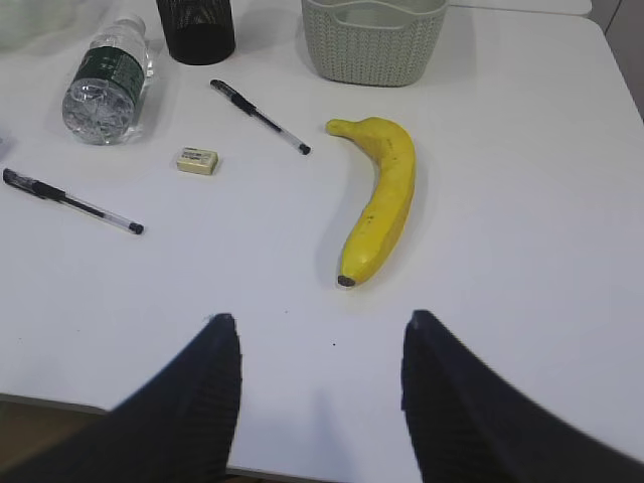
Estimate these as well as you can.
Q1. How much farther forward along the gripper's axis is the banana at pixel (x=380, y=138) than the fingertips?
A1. Approximately 33.8 centimeters.

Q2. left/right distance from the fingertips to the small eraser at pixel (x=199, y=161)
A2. Roughly 10.4 centimeters left for the small eraser at pixel (x=199, y=161).

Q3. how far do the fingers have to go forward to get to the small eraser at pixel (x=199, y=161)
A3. 34.2 centimeters or so.

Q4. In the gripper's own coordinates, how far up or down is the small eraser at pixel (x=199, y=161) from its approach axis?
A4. The up/down move of the end effector in its own frame that lines it up with the small eraser at pixel (x=199, y=161) is 6.4 centimeters down.

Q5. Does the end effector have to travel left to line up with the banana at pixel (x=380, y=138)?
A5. No.

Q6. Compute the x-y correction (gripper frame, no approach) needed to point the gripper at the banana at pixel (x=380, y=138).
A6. In the gripper's frame, pointing the fingers straight at the banana at pixel (x=380, y=138) calls for a shift of 6.2 centimeters right and 4.3 centimeters down.

